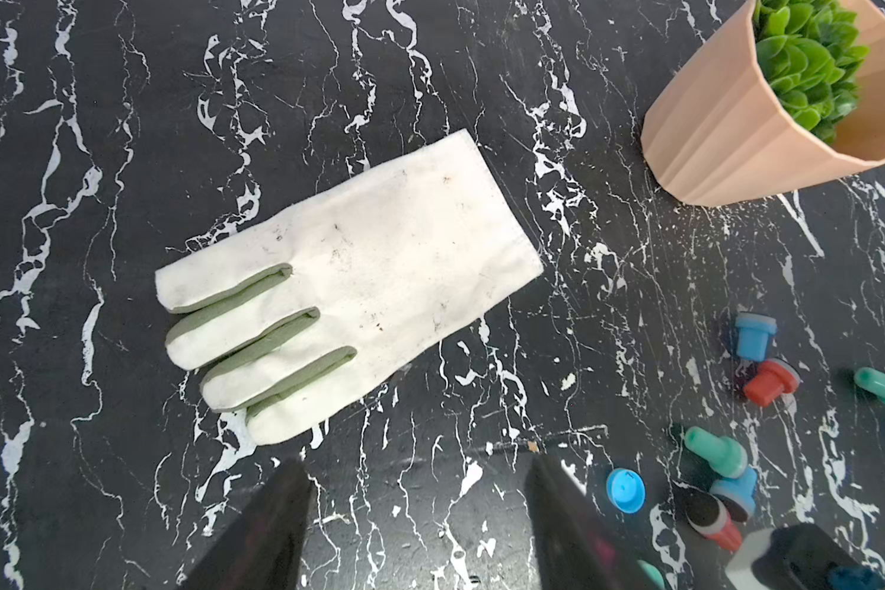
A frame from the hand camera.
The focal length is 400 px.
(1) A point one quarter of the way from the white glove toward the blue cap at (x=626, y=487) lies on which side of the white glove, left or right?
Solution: right
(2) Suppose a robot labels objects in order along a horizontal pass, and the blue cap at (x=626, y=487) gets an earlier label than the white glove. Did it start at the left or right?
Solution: right
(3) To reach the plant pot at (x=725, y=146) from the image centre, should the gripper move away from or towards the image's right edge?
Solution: towards
